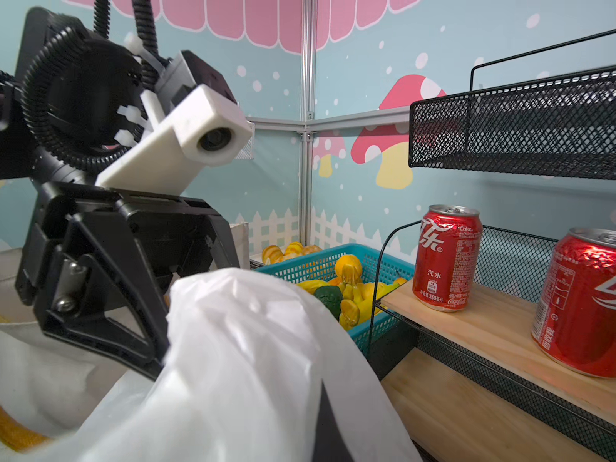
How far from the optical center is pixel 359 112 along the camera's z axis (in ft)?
2.092

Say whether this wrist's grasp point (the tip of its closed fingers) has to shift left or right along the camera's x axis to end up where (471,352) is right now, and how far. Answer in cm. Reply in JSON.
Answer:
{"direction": "right", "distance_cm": 17.2}

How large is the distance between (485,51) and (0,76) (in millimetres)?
607

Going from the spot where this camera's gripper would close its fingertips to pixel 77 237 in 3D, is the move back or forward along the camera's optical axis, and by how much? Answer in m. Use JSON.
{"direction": "forward", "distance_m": 0.022}

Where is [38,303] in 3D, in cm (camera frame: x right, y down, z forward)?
(-13.4, 3.4, 12.5)

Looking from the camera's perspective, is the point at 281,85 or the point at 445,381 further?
the point at 281,85

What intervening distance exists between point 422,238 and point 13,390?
1.531 ft

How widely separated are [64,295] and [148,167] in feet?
0.236

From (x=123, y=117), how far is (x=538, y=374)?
38.5cm

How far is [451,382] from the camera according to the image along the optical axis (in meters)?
0.423

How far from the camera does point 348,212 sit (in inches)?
30.58

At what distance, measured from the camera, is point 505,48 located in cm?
41.7

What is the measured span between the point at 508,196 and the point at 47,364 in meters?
0.643

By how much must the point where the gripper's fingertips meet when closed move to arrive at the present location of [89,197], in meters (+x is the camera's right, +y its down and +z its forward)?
(-0.111, -0.063, 0.036)

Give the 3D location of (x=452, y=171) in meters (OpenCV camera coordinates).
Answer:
(0.281, -0.110, 0.513)

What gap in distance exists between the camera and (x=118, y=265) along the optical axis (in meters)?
0.113

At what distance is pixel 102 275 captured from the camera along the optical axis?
4.69 inches

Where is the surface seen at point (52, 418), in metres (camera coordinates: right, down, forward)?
(-0.273, 0.187, 0.273)

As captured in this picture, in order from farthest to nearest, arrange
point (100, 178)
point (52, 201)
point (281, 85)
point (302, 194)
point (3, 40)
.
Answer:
point (302, 194) > point (281, 85) > point (3, 40) > point (100, 178) > point (52, 201)

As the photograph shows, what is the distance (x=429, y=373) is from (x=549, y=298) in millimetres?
243

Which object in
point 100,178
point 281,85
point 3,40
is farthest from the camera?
point 281,85

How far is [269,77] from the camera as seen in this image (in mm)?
772

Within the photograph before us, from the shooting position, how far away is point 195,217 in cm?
17.1

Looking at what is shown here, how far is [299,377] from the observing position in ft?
0.215

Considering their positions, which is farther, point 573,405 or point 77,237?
point 573,405

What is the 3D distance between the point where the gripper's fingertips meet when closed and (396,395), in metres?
0.381

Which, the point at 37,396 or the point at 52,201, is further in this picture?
the point at 37,396
